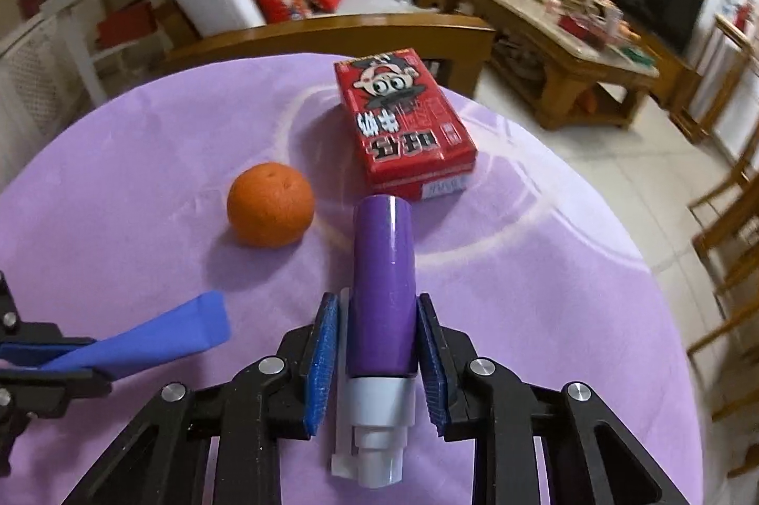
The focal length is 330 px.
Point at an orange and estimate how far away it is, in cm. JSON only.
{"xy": [270, 212], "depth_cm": 13.4}
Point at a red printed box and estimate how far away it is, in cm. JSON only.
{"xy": [401, 121], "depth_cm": 15.7}
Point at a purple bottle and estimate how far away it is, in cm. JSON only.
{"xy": [383, 283], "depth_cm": 11.6}
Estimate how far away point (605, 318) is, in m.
0.12
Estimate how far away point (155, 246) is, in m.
0.14
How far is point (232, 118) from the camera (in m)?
0.20
